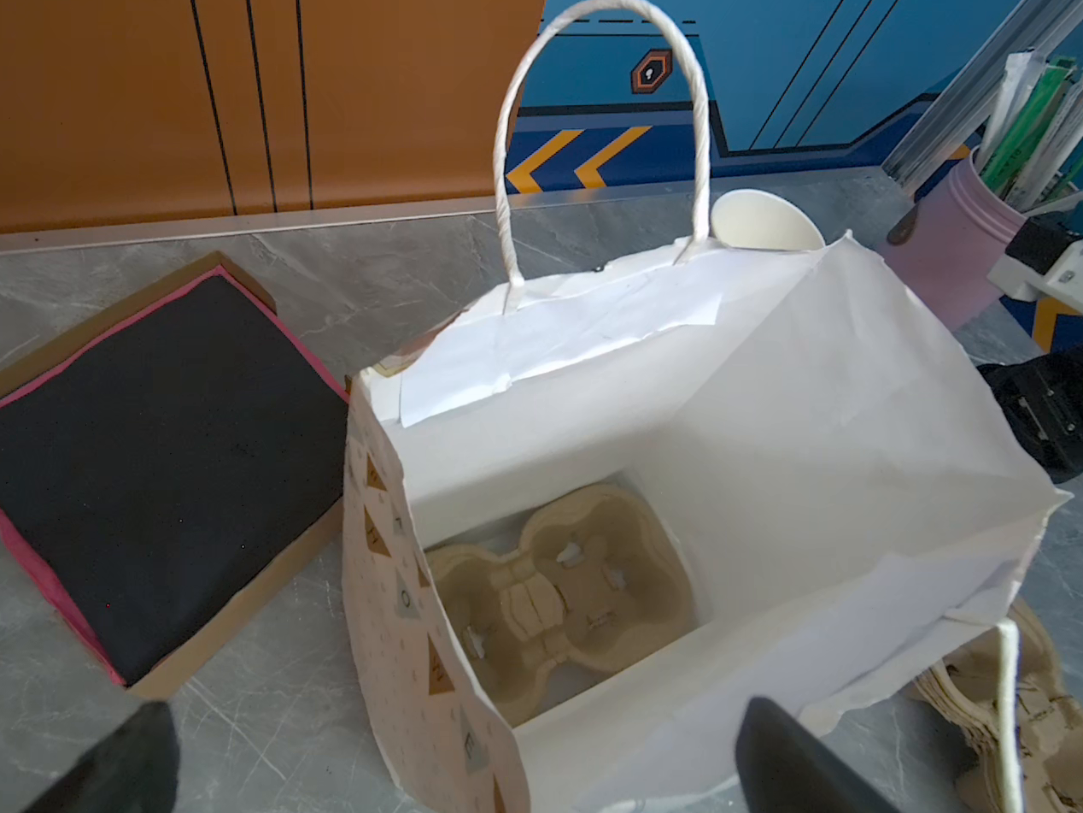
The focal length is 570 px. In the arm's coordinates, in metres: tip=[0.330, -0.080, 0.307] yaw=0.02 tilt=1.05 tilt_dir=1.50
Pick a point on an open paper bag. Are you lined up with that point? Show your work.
Open paper bag: at (816, 435)
Going straight down, the gripper lands at: (381, 783)
Offset right in the picture ≈ 0.184 m
Offset up in the picture ≈ 0.126 m
Picture right, in the arm's axes = (cos(yaw), sin(yaw)) = (cos(0.02), sin(0.02)) = (1.000, 0.020)
Picture up, in the arm's axes = (-sin(yaw), cos(yaw)) = (-0.020, 1.000)
Move = offset right × picture right + offset up × picture up = 0.184 × (1.000, 0.020) + 0.126 × (-0.020, 1.000) = (0.181, 0.130) m
Target = tip + move = (0.330, -0.080) + (0.181, 0.130) = (0.511, 0.050) m
Distance to move = √(0.181² + 0.130²) = 0.223 m
Lined up (within 0.02 m)? 0.223 ≥ 0.02, so no
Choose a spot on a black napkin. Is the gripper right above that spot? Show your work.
Black napkin: at (159, 471)
Going straight down, the gripper lands at: (381, 783)
Offset right in the picture ≈ -0.153 m
Offset up in the picture ≈ 0.155 m
Picture right, in the arm's axes = (cos(yaw), sin(yaw)) = (cos(0.02), sin(0.02)) = (1.000, 0.020)
Picture up, in the arm's axes = (-sin(yaw), cos(yaw)) = (-0.020, 1.000)
Move = offset right × picture right + offset up × picture up = -0.153 × (1.000, 0.020) + 0.155 × (-0.020, 1.000) = (-0.156, 0.152) m
Target = tip + move = (0.330, -0.080) + (-0.156, 0.152) = (0.174, 0.072) m
Distance to move = √((-0.156)² + 0.152²) = 0.218 m
Lined up (within 0.02 m)? 0.218 ≥ 0.02, so no
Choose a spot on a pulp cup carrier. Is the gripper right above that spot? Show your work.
Pulp cup carrier: at (557, 595)
Going straight down, the gripper lands at: (381, 783)
Offset right in the picture ≈ 0.101 m
Offset up in the picture ≈ 0.094 m
Picture right, in the arm's axes = (cos(yaw), sin(yaw)) = (cos(0.02), sin(0.02)) = (1.000, 0.020)
Picture up, in the arm's axes = (-sin(yaw), cos(yaw)) = (-0.020, 1.000)
Move = offset right × picture right + offset up × picture up = 0.101 × (1.000, 0.020) + 0.094 × (-0.020, 1.000) = (0.099, 0.096) m
Target = tip + move = (0.330, -0.080) + (0.099, 0.096) = (0.429, 0.016) m
Distance to move = √(0.099² + 0.096²) = 0.138 m
Lined up (within 0.02 m)? 0.138 ≥ 0.02, so no
